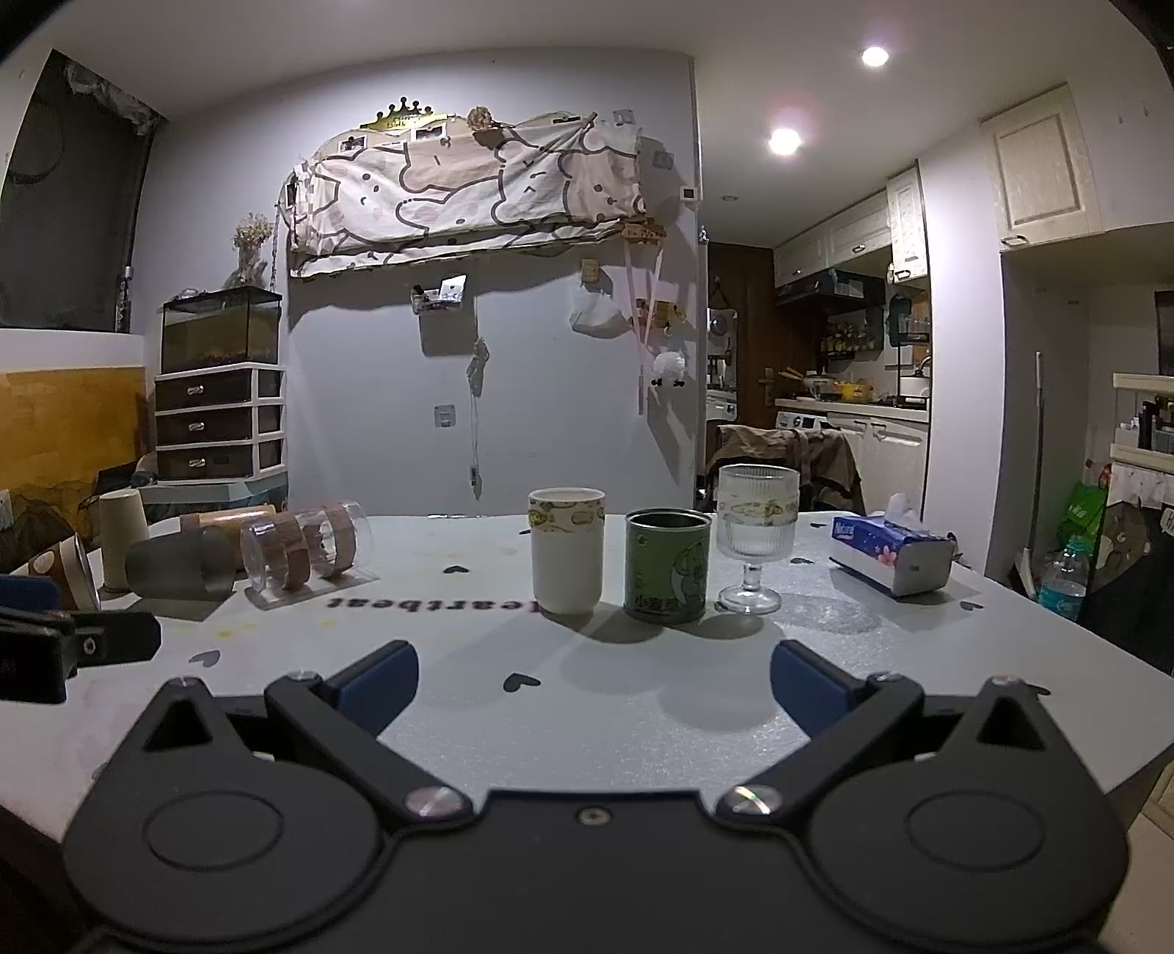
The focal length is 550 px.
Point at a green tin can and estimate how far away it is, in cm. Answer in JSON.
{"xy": [666, 568], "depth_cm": 43.9}
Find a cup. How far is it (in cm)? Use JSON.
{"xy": [564, 514], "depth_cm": 43.3}
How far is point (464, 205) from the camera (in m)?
1.21
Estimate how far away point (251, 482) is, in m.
1.14
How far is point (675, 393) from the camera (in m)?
1.39
